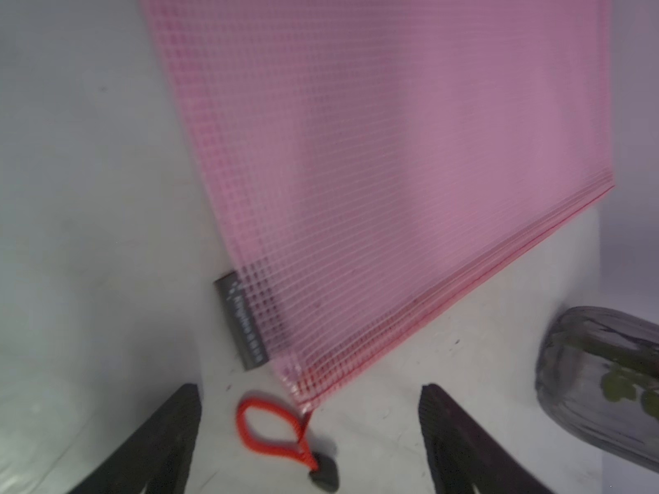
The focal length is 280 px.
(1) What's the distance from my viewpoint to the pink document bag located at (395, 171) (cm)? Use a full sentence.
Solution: Looking through the camera, the pink document bag located at (395, 171) is about 12.4 cm away.
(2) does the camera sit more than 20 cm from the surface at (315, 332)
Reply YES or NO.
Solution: NO.
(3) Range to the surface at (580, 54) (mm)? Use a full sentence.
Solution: The surface at (580, 54) appears at a camera distance of 213 mm.
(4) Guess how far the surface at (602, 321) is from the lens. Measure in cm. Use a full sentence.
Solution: From the lens, the surface at (602, 321) is about 22.6 cm away.
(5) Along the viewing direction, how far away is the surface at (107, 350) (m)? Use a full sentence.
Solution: The surface at (107, 350) sits 0.078 m from the camera.
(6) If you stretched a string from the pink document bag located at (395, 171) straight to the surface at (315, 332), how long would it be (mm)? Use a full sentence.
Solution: The vector from the pink document bag located at (395, 171) to the surface at (315, 332) has a length of 74 mm.
